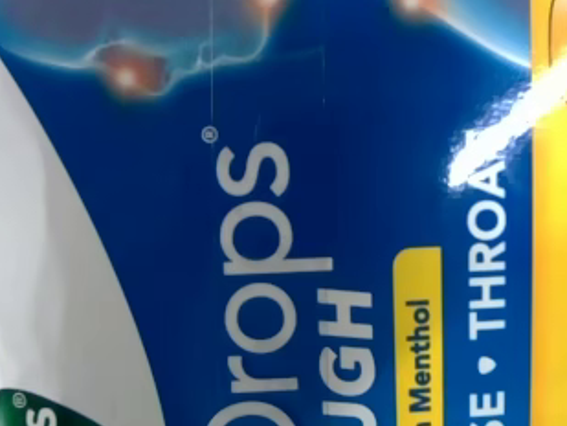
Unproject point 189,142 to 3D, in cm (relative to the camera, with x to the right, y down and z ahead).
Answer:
(-1.0, -0.7, 6.2)

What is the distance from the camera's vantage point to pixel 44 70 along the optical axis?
6.3 cm

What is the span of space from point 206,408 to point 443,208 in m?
0.033

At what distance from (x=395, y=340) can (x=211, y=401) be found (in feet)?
0.069

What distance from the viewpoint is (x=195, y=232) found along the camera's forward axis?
0.208ft

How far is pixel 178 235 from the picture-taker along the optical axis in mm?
63

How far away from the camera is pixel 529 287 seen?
0.205 feet

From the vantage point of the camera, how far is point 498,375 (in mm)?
64

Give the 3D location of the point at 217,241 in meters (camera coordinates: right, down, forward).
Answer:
(-0.007, 0.003, 0.063)

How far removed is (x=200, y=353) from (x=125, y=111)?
27 millimetres

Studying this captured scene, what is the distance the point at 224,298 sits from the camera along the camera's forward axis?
0.209 feet

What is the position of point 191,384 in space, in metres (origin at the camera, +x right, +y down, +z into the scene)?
(-0.010, 0.019, 0.065)

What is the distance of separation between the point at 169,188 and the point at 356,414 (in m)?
0.032

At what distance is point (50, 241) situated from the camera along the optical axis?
0.065 meters

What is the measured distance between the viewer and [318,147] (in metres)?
0.062

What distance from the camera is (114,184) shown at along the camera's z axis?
0.209ft

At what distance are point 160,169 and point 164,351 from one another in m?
0.019

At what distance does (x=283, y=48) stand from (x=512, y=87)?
0.078 feet
